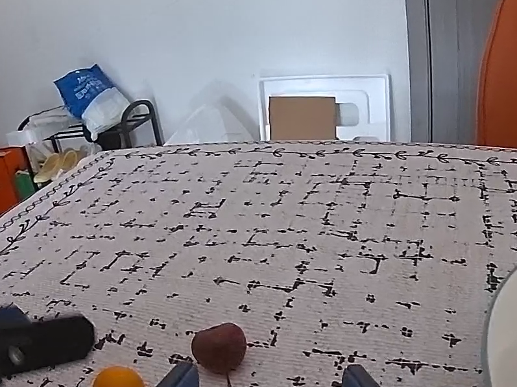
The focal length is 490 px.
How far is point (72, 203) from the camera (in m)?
0.429
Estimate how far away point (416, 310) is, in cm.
24.2
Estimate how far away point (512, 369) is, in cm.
16.2
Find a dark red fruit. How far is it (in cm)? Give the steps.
Pixel: (220, 348)
Endpoints: (212, 326), (228, 372)
Apparent size = sqrt((228 - 212)**2 + (372 - 326)**2) = 49 px
Physical size ~ 2.3 cm
Depth = focal length * physical size / apparent size = 490 * 2.3 / 49 = 23.0 cm
